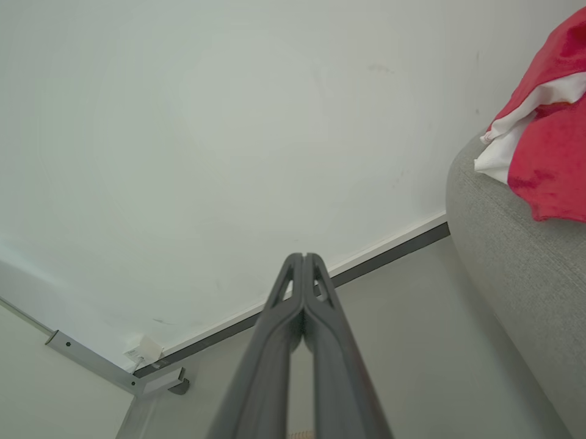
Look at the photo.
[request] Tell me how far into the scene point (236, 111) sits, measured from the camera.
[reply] 0.615m
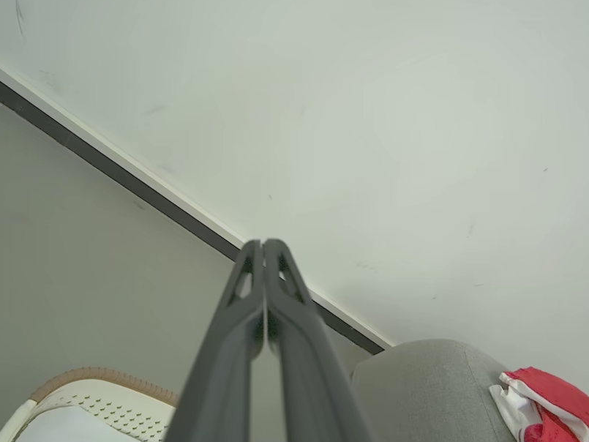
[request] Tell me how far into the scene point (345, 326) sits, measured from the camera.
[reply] 0.957m
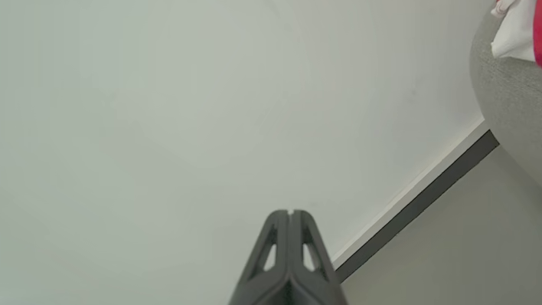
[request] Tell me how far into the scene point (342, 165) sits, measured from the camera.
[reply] 0.713m
